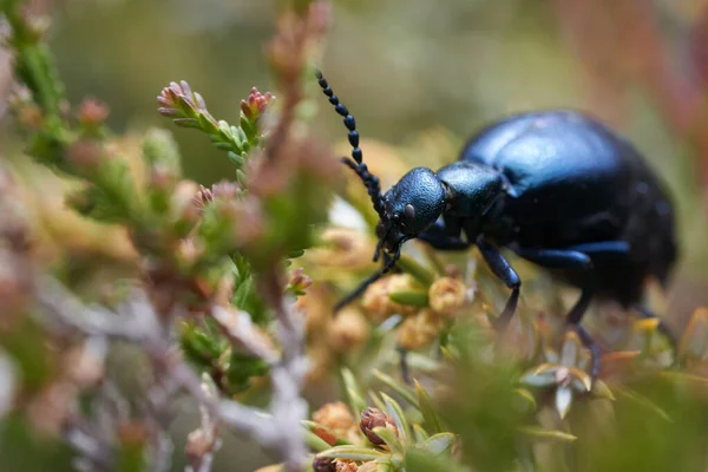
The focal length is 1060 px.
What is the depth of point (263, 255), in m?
0.041
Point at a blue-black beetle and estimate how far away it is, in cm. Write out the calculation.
Pixel: (536, 209)
Edge pixels: (345, 163), (674, 234)
Size in pixels = sqrt((674 - 345)^2 + (234 - 163)^2) = 337 px
Actual size: about 2.1 cm
Distance = focal length * actual size / size in pixels = 1060 * 2.1 / 337 = 6.6 cm
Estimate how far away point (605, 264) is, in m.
0.066
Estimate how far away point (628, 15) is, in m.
0.085
